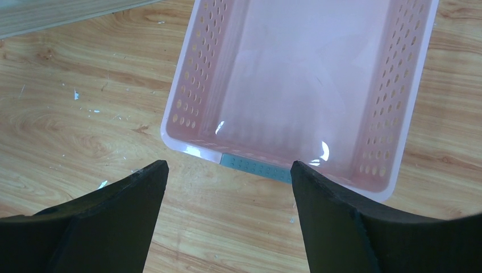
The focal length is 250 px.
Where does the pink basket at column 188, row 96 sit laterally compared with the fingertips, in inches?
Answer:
left 1.9 inches
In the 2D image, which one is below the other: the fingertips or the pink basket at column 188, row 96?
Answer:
the fingertips
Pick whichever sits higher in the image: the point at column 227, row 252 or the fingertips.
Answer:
the fingertips
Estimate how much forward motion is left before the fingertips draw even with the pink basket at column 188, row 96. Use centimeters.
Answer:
11.7 centimeters
